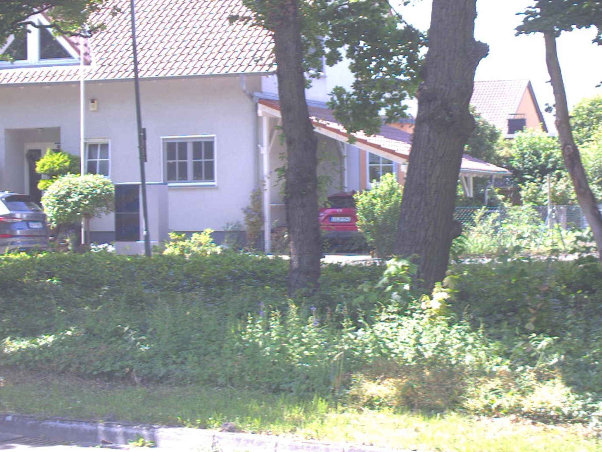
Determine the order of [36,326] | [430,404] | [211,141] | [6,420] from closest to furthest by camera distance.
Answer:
[430,404] → [6,420] → [36,326] → [211,141]

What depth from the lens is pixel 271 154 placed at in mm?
34796

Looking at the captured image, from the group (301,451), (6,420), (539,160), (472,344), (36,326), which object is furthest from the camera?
(539,160)

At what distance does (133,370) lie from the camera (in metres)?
12.2

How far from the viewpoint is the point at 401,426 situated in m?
9.29

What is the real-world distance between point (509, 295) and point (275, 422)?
615 cm

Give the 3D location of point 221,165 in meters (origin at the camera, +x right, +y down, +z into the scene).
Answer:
(-1.92, -1.43, 35.45)

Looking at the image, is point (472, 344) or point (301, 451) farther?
point (472, 344)

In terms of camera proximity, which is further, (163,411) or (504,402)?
(163,411)

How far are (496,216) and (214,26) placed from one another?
8.40 metres

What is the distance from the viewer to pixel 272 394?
1083cm

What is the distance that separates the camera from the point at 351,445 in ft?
29.4

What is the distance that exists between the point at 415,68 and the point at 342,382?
34.9 ft

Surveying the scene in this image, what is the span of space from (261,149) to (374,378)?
24.9 meters

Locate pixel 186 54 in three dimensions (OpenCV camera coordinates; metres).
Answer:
(-2.77, -4.11, 35.65)

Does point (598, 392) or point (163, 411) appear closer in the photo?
point (598, 392)

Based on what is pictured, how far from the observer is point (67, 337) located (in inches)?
535

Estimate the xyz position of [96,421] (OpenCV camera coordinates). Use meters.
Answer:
(-1.41, 1.33, 10.19)

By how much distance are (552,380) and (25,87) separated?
2918 centimetres

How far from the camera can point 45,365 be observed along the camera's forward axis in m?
12.7

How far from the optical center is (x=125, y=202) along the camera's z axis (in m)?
33.9

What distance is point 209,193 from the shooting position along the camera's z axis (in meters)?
35.5

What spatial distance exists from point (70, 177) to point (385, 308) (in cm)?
2400
